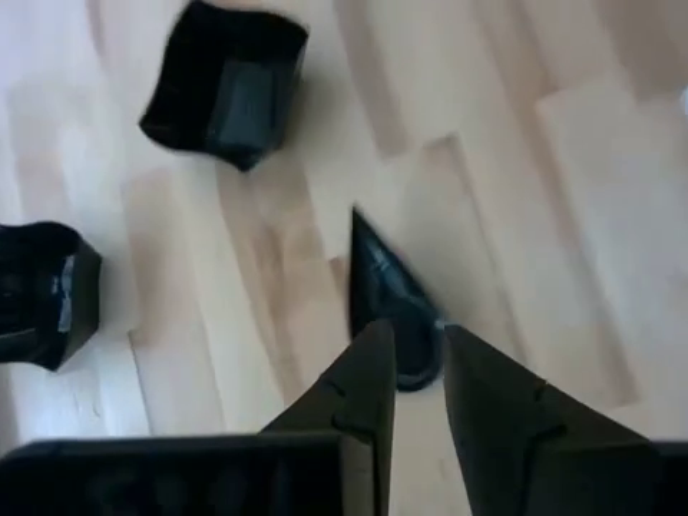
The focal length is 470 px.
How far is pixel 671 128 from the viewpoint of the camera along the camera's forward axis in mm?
209

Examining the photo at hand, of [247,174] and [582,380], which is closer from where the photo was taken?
[582,380]

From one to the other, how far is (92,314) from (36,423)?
90 mm

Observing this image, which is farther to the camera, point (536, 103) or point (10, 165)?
point (10, 165)

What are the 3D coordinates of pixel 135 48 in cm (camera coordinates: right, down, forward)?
(-14.3, -14.5, 33.0)

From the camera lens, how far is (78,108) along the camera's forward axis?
1.126ft

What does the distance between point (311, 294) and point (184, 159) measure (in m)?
0.12

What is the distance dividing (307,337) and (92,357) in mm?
156

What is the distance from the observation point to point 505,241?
0.761ft

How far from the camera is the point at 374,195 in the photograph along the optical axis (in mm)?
259

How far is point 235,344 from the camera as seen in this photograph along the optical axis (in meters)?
0.28

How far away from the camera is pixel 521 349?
0.736 ft

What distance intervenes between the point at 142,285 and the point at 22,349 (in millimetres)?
78

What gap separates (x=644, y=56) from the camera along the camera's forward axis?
0.22 m

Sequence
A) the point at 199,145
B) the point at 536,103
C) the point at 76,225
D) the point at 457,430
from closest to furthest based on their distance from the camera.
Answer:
the point at 457,430 < the point at 536,103 < the point at 199,145 < the point at 76,225

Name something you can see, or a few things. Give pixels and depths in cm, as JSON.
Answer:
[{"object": "teardrop plate", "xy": [390, 303], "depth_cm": 24.2}]

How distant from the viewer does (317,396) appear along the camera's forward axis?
71mm

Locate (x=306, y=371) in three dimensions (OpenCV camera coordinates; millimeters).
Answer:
(-21, 64, 264)
